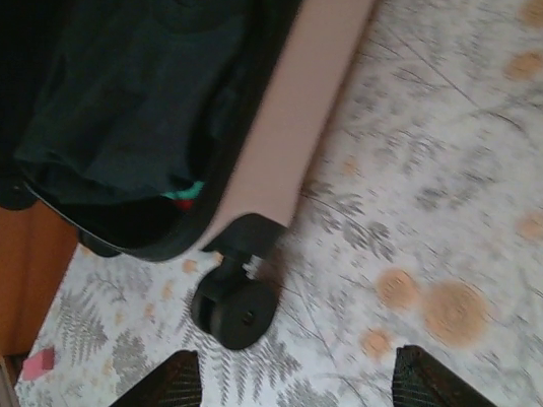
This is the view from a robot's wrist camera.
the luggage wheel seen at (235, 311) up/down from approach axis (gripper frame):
down by 11 cm
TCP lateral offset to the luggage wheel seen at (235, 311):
left by 4 cm
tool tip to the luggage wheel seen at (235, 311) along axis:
16 cm
